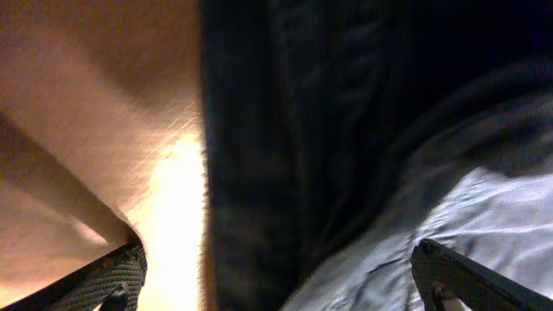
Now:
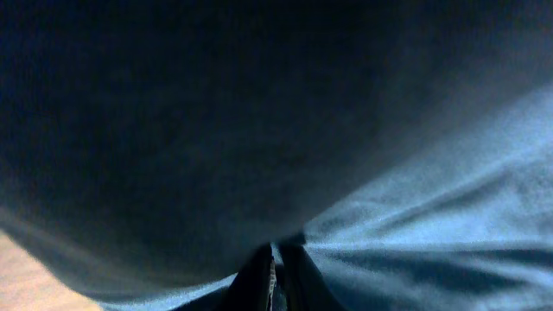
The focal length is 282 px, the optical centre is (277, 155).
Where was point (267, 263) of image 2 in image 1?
on the gripper
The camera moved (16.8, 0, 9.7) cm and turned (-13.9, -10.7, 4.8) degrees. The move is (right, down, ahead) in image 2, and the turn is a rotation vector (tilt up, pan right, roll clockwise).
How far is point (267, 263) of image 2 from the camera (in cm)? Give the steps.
Match in image 1: it moves with the camera, so can't triangulate
Depth ~ 8.1 cm
